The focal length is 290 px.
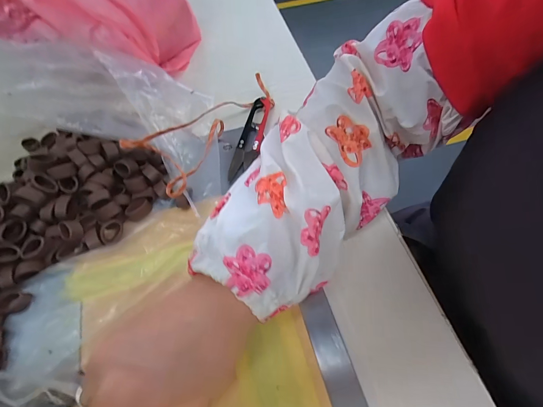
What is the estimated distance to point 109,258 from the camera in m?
0.236

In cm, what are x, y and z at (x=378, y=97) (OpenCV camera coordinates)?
(7.3, -7.3, 20.0)

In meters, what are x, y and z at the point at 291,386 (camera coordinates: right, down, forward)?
(0.013, 0.120, 0.191)

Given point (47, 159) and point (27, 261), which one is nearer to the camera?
point (27, 261)

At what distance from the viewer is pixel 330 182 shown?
181mm

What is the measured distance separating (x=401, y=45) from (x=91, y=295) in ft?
0.928

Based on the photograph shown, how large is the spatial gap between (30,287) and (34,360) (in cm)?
5.5

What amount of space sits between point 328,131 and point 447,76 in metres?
0.076

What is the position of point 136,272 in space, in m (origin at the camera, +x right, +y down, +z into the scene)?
(-0.106, 0.054, 0.230)

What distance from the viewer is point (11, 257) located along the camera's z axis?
22.2cm

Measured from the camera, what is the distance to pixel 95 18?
0.277 m

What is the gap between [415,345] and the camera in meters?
0.204

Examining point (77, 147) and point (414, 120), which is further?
point (77, 147)

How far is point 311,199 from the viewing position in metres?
0.172

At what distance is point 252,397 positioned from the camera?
0.187m

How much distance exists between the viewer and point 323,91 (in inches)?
8.55

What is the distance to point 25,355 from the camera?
0.204 meters

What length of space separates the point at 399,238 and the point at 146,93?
0.255m

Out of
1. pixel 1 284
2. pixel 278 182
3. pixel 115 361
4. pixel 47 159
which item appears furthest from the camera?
pixel 47 159

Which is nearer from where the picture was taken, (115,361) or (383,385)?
(115,361)

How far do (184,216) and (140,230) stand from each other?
37 mm

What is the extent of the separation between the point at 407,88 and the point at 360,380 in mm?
194

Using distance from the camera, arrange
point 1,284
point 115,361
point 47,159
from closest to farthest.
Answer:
point 115,361, point 1,284, point 47,159
